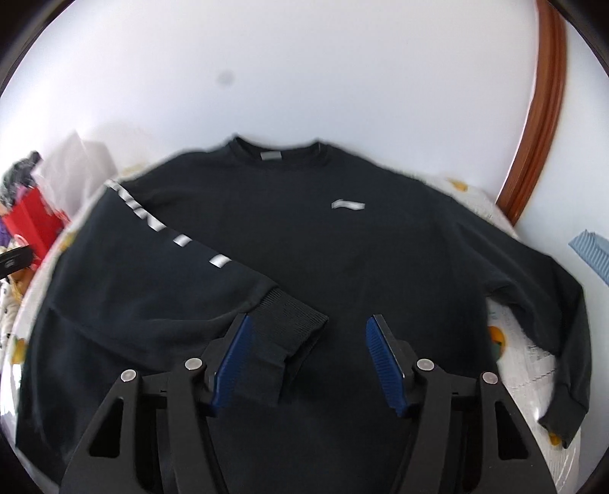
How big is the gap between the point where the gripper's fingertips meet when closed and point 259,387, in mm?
67

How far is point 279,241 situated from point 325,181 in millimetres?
150

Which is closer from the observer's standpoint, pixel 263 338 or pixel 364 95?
pixel 263 338

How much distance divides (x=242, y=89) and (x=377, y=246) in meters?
0.358

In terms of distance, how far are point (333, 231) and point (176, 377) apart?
239 mm

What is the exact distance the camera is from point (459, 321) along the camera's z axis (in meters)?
0.184

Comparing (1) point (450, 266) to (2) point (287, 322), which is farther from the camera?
(1) point (450, 266)

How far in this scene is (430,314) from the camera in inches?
7.81

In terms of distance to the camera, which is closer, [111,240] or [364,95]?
[111,240]

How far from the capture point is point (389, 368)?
7.4cm

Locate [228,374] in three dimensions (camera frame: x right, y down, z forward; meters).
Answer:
(-0.028, 0.041, 0.074)

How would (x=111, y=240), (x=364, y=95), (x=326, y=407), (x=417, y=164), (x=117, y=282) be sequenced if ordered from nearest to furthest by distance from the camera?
(x=326, y=407) < (x=117, y=282) < (x=111, y=240) < (x=364, y=95) < (x=417, y=164)

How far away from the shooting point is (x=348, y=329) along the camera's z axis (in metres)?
0.191

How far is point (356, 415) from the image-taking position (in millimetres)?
138

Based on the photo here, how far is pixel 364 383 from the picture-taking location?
0.508 feet

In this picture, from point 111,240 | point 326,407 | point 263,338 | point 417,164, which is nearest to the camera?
point 326,407

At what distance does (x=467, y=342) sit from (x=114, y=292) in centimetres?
36.2

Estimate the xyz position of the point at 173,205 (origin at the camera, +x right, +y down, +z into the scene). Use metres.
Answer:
(-0.193, -0.083, 0.291)

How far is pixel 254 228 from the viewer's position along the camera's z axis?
0.898 feet

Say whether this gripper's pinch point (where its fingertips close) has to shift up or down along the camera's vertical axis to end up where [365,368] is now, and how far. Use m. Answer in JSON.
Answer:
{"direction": "down", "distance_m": 0.046}

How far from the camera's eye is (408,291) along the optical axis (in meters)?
0.219

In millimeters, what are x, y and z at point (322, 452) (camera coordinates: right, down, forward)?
(11, 129, 119)

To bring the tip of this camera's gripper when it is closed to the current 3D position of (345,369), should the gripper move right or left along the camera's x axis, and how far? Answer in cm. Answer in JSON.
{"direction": "right", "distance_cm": 2.8}

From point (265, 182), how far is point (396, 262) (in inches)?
8.98

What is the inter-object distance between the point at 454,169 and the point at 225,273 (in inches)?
18.69

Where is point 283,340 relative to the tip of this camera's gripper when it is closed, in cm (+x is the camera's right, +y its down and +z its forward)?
(-2.0, 2.5, 4.7)

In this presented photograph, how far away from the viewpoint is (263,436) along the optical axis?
125mm
